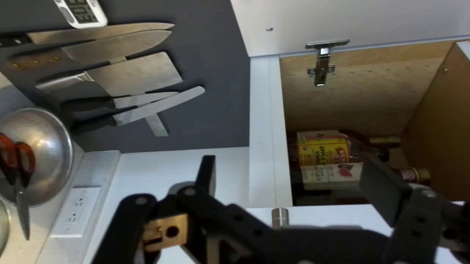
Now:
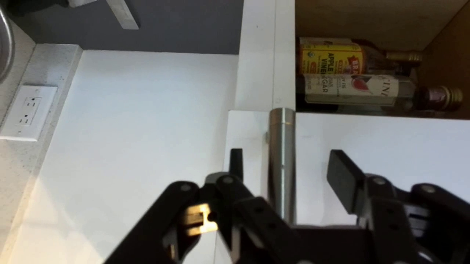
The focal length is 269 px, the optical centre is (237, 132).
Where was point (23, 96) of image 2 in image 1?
[73, 197]
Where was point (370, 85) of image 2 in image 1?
[353, 172]
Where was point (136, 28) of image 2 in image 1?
[166, 135]
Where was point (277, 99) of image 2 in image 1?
[278, 196]
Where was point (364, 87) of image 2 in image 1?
[348, 174]
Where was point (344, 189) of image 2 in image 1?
on the gripper
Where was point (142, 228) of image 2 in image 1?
on the gripper
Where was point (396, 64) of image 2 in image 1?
[376, 149]
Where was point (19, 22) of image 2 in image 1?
[76, 139]
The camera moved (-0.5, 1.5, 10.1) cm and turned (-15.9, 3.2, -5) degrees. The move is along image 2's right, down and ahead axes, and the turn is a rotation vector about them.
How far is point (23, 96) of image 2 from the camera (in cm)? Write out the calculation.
Same point in image 1: (73, 197)
Lens distortion: small
Without the rotation = (73, 197) rotated by (15.9, -3.2, 5) degrees = (53, 107)
Disparity in x = 53 - 23 = 30 px
Pixels from centre = 53 - 237 = -184 px
Depth = (focal length · move right - pixels from centre · move ahead) / disparity = (269 · (-0.5) - (-184) · 10.1) / 30 = (-134.5 - (-1858.4)) / 30 = 1723.9 / 30 = 57.5 cm
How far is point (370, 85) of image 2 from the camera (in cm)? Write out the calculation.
Same point in image 1: (353, 172)
Lens distortion: small
Without the rotation = (353, 172) rotated by (15.9, -3.2, 5) degrees = (334, 106)
Disparity in x = 334 - 370 = -36 px
Pixels from centre = 334 - 237 = 97 px
Depth = (focal length · move right - pixels from centre · move ahead) / disparity = (269 · (-0.5) - 97 · 10.1) / (-36) = (-134.5 - 979.7) / (-36) = -1114.2 / (-36) = 31.0 cm
